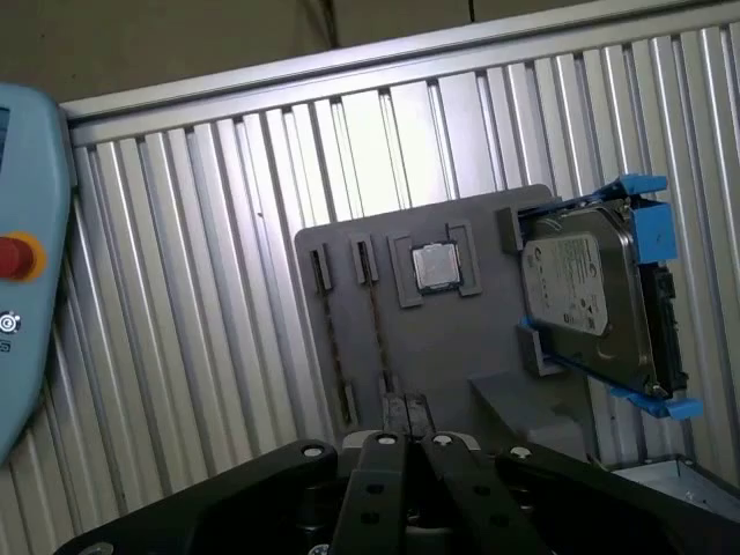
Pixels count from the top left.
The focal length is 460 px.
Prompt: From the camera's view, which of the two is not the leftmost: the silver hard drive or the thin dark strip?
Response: the silver hard drive

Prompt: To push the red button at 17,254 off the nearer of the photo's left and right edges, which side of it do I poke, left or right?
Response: right

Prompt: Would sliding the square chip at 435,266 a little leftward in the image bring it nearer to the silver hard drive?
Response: no

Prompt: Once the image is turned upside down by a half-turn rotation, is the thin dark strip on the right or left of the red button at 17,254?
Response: left

